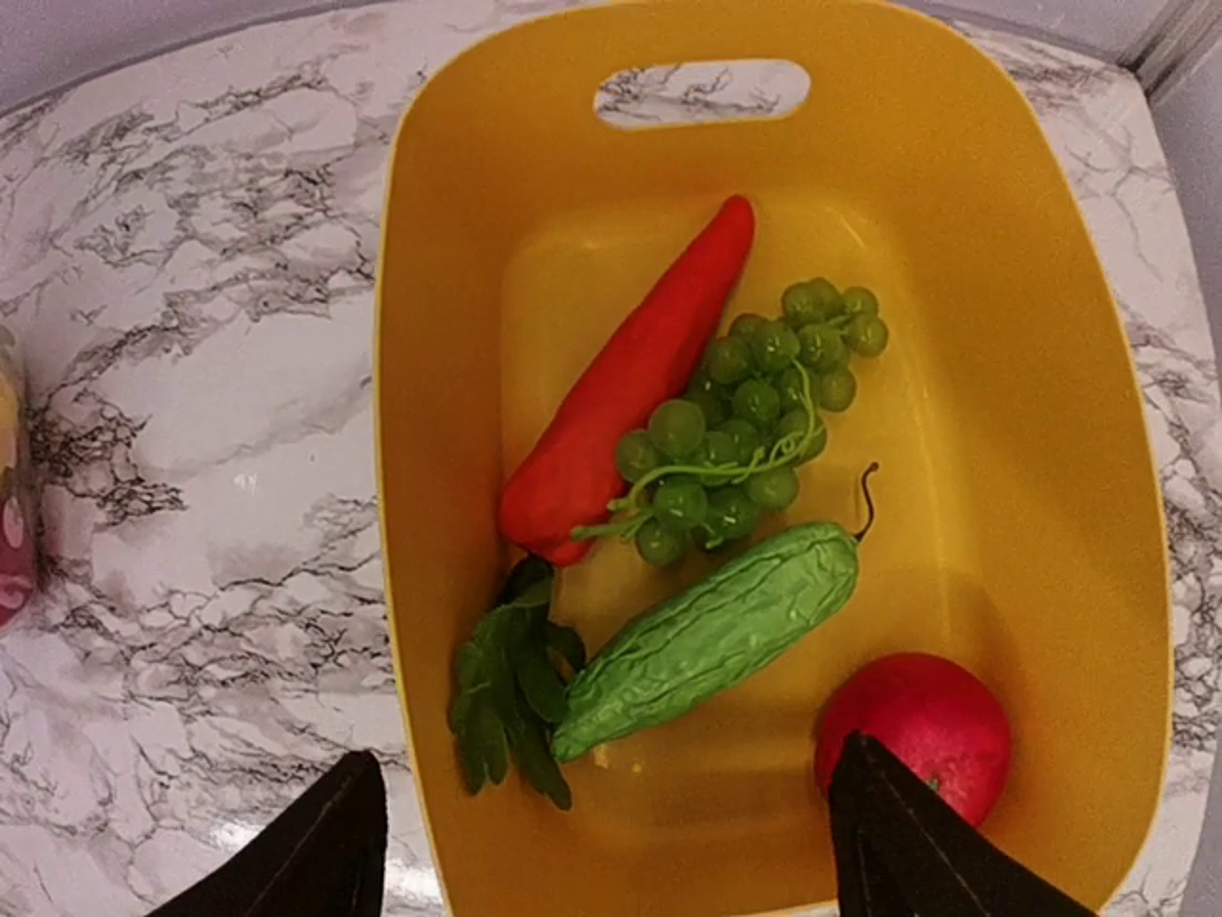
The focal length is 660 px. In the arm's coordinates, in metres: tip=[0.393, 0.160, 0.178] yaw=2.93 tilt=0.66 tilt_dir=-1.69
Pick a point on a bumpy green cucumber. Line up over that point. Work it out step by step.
Bumpy green cucumber: at (701, 640)
Spot straight below the gripper: (625, 677)
Gap right in the picture ≈ 0.026 m
Gap up in the picture ≈ 0.012 m
Picture right, in the arm's axes = (cos(yaw), sin(yaw)) = (cos(2.93), sin(2.93)) = (-0.978, 0.210)
Picture up, in the arm's axes = (-sin(yaw), cos(yaw)) = (-0.210, -0.978)
Move = gap right · picture right + gap up · picture up = 0.026 · (-0.978, 0.210) + 0.012 · (-0.210, -0.978) = (-0.028, -0.006) m
Goal = tip + move = (0.393, 0.160) + (-0.028, -0.006) = (0.365, 0.154) m
Length of the move = √((-0.028)² + (-0.006)²) = 0.029 m
Lined up before moving (within 0.02 m)? 0.029 ≥ 0.02, so no
